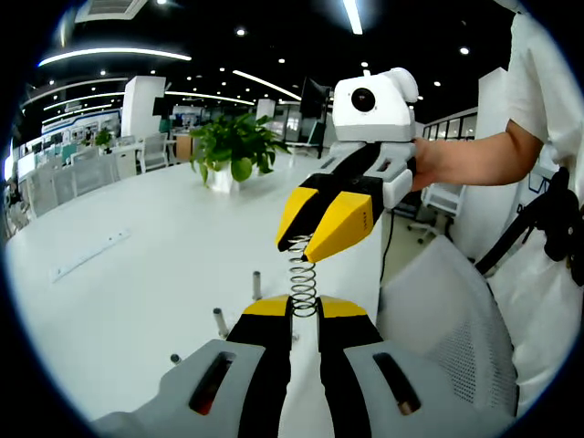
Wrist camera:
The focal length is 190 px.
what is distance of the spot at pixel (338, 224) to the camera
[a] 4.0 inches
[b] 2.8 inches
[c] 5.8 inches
a
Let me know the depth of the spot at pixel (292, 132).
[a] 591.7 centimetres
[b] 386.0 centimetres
a
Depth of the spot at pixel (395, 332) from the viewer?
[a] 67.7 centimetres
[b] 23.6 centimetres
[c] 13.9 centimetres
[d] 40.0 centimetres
b
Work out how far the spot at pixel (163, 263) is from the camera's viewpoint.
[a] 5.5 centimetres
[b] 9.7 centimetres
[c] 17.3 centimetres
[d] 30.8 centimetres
d
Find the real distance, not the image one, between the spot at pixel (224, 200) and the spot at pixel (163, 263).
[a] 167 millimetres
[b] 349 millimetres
b
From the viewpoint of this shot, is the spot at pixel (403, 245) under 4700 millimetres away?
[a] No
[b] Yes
b
